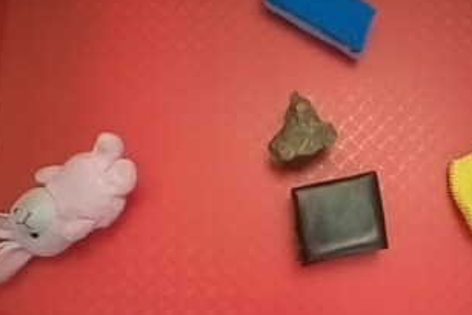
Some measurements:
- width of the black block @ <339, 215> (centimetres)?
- 5.0 cm
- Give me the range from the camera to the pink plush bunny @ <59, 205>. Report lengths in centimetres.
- 28.0 cm
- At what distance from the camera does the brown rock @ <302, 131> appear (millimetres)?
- 295 mm
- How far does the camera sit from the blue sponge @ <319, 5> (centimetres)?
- 30.8 cm
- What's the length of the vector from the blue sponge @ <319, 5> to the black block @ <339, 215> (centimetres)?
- 13.1 cm
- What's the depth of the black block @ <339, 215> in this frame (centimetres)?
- 28.8 cm
